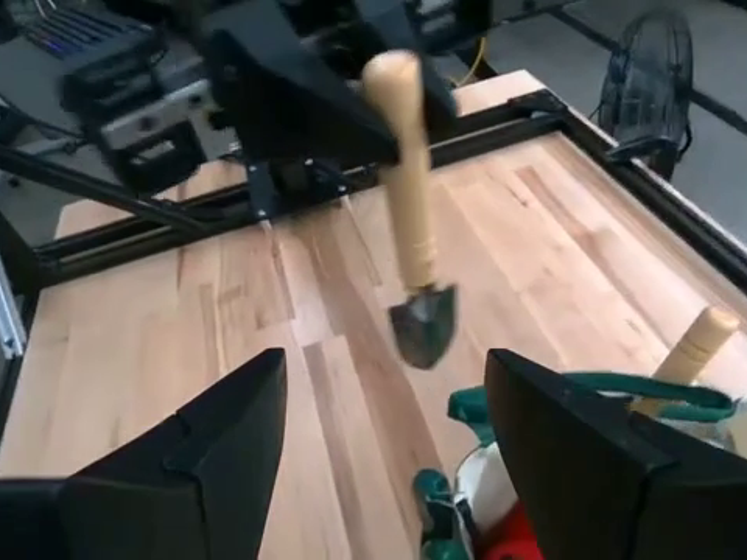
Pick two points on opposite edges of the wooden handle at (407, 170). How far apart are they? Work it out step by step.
Physical size ≈ 1.6 cm
Endpoints: (381, 173), (430, 168)
Apparent size = √((430 − 381)² + (173 − 168)²) = 49 px
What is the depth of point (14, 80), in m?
1.023
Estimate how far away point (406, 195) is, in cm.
17.0
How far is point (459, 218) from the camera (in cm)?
60.3
